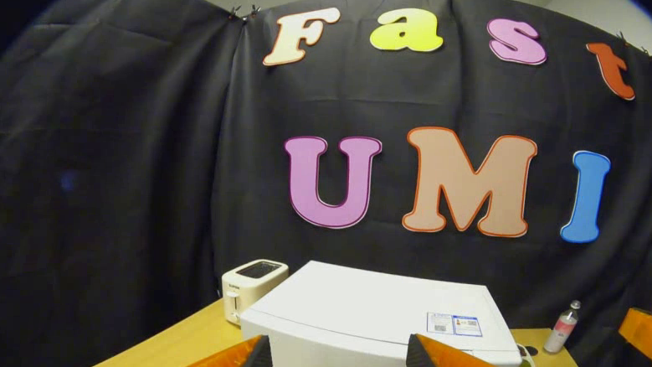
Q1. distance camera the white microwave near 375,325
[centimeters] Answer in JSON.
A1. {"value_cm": 30.3}

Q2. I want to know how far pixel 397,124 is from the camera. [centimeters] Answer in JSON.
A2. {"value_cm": 70.2}

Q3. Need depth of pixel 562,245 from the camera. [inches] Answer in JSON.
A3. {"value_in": 19.4}

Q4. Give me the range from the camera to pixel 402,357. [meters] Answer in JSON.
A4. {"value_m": 0.232}

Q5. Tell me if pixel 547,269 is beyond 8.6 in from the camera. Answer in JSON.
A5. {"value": true}

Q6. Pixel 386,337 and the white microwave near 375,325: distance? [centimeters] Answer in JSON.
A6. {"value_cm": 3.1}

